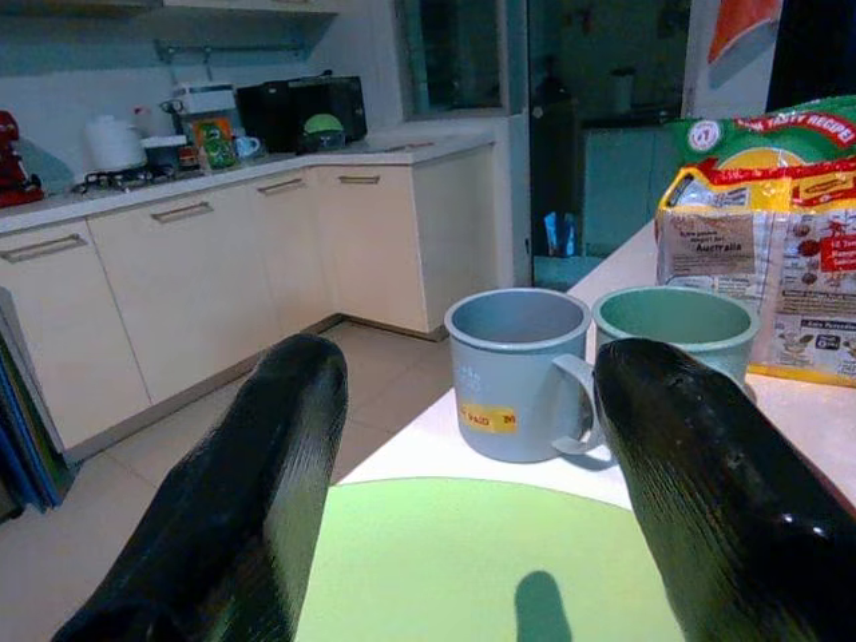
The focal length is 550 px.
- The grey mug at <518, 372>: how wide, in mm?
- 66 mm
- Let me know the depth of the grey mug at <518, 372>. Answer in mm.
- 284 mm
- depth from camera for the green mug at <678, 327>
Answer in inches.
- 12.9 in
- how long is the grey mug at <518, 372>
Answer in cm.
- 10.7 cm
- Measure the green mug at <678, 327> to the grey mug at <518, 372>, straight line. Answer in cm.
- 11.5 cm
